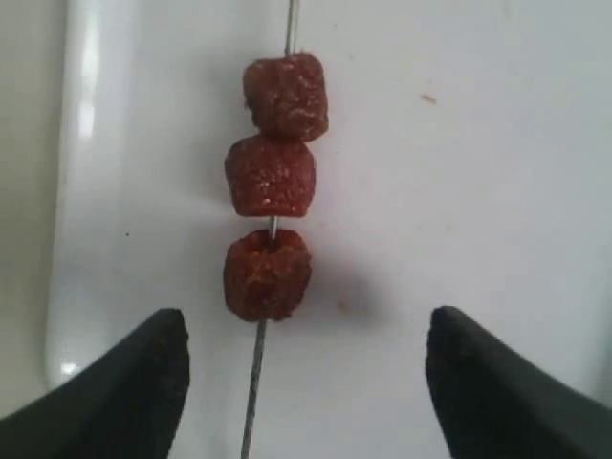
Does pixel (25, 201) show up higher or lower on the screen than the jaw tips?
higher
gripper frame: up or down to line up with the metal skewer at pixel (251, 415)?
down
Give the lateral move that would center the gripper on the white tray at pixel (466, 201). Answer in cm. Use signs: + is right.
4.4
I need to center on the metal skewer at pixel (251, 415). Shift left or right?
left
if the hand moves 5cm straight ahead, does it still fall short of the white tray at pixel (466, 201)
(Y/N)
N
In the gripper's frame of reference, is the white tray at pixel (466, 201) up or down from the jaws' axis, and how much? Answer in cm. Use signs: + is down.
-3.0
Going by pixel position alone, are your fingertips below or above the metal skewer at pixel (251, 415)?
above
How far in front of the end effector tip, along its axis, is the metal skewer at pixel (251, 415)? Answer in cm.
2.5
